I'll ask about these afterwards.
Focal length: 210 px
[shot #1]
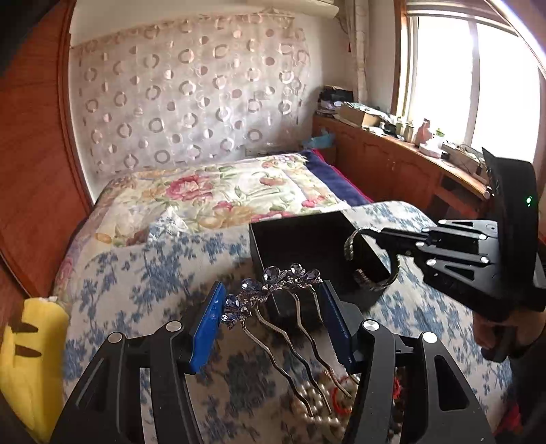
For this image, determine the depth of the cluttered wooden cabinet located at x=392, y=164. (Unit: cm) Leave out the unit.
128.5
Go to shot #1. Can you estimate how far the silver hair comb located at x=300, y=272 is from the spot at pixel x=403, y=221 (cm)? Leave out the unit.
34.2
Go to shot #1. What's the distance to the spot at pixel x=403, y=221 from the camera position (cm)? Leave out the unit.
36.7
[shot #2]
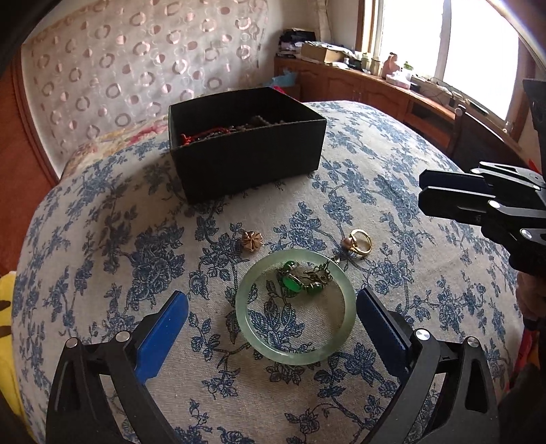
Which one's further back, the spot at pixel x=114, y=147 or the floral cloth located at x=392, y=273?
spot at pixel x=114, y=147
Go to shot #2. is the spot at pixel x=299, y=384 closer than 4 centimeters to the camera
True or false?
False
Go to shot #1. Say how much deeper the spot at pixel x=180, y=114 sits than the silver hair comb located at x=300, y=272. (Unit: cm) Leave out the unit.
142.2
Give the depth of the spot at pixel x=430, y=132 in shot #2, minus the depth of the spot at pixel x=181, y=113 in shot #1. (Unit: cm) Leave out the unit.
-72.1
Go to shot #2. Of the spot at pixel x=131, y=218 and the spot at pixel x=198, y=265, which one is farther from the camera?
spot at pixel x=131, y=218
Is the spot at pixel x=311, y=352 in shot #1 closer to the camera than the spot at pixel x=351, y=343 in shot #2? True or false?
False
